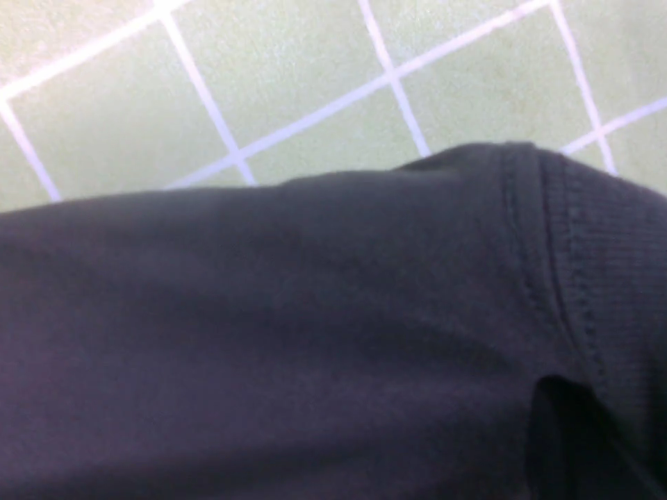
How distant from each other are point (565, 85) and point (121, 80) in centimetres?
11.9

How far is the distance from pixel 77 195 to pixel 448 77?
10.4cm

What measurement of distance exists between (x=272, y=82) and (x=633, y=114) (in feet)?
0.34

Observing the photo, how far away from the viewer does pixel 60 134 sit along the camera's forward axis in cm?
16.7

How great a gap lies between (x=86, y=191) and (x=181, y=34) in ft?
0.16

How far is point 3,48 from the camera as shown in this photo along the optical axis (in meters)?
0.16

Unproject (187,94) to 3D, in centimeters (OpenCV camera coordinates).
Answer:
(-3.8, -4.1, 16.7)

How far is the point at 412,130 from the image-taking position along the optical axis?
17.4 centimetres

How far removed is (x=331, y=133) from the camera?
0.17 m

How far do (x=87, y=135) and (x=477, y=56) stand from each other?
0.346 ft

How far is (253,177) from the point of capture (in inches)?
6.78

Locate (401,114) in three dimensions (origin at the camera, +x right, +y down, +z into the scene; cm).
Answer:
(1.9, -3.7, 17.3)

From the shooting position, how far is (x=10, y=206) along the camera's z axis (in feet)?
0.55

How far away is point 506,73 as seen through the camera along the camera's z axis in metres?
0.17

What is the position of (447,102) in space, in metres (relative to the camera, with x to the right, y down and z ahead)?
(0.031, -0.041, 0.173)

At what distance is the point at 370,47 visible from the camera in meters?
0.17

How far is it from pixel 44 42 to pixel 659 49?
0.16m

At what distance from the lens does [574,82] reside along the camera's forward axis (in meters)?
0.17
